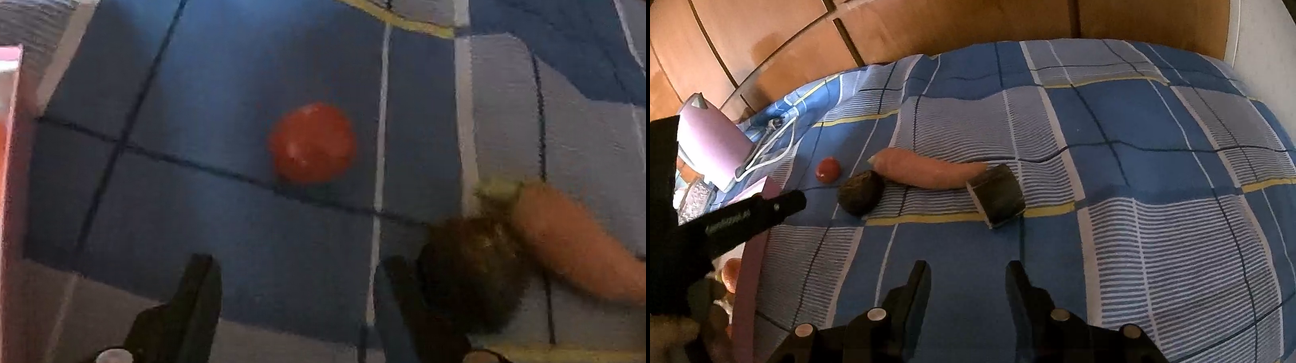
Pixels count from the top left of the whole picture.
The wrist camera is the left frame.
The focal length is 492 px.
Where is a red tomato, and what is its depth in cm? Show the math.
Location: (312, 143)
Edges: (270, 157), (355, 132)
Apparent size = √((355 − 270)² + (157 − 132)²) = 89 px
True size ≈ 3.1 cm
Distance = focal length × true size ÷ apparent size = 492 × 3.1 ÷ 89 = 17.1 cm
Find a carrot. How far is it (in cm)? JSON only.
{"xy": [579, 246], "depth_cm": 16.0}
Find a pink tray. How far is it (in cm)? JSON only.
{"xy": [13, 143], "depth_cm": 12.4}
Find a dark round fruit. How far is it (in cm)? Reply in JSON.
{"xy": [471, 274], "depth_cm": 14.6}
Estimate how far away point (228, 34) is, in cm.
20.3
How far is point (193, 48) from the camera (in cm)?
19.5
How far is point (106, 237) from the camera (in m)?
0.145
